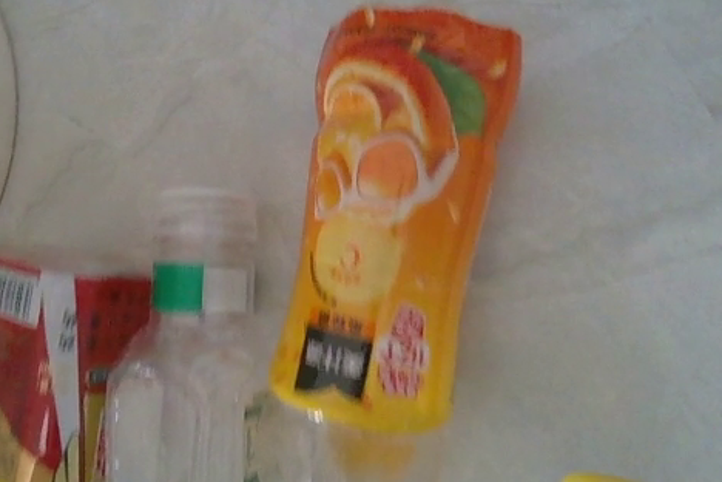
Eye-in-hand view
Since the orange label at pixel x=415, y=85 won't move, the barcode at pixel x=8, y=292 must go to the right in the image to meet it.
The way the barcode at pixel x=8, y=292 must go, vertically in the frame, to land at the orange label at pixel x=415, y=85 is up.
